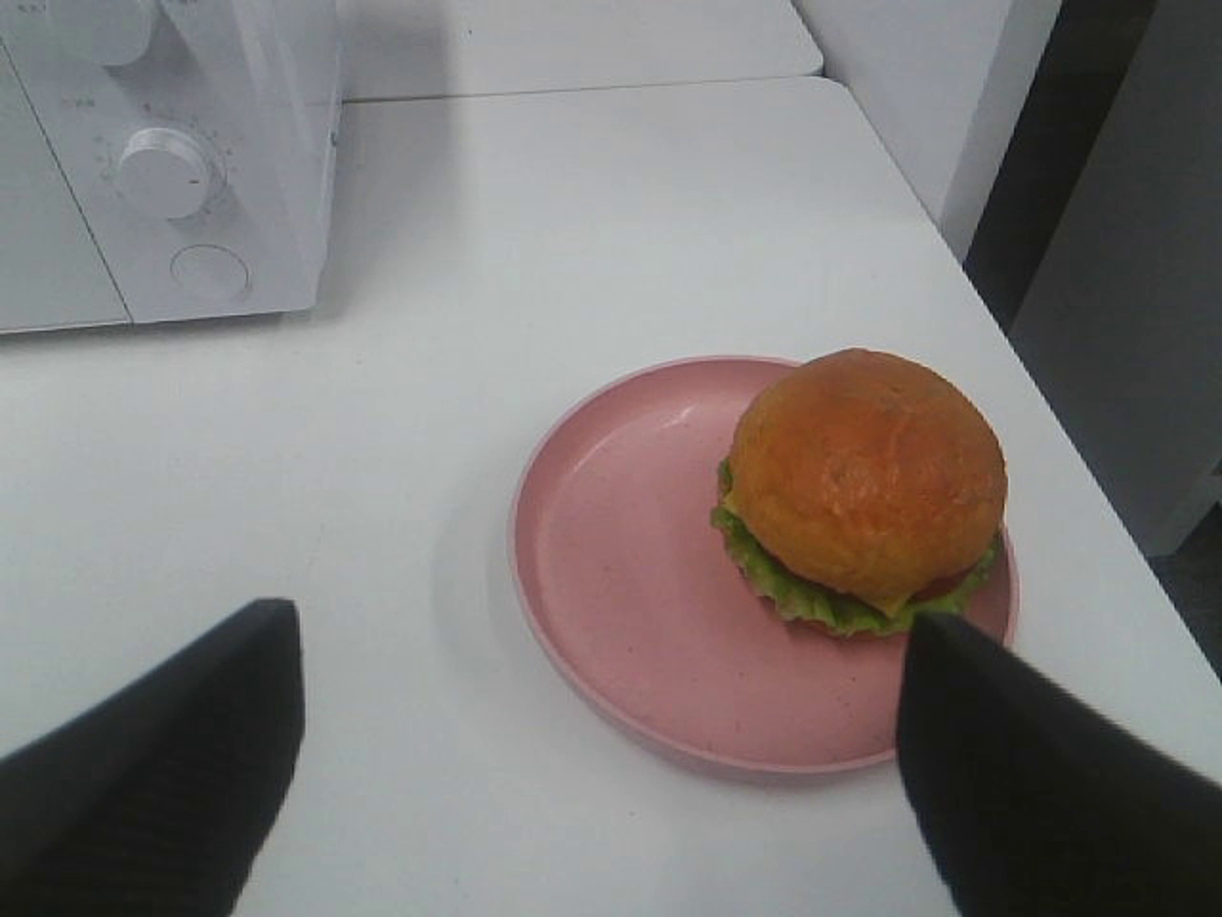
1. what depth is the pink plate at
A rough figure will do.
about 38 centimeters
2. Tell me how wide the burger is. A rough figure will do.
about 10 centimeters
3. how far apart the pink plate at [631, 595] and the burger at [863, 488]
A rough figure will do.
about 11 centimeters
